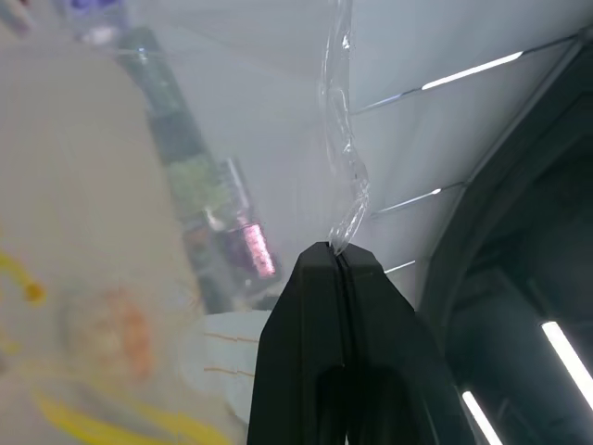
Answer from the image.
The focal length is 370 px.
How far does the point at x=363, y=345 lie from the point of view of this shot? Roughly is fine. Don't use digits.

six centimetres

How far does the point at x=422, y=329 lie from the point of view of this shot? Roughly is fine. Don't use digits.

seven centimetres

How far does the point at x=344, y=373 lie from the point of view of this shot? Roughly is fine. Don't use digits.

six centimetres

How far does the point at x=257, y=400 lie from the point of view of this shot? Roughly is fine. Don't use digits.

six centimetres

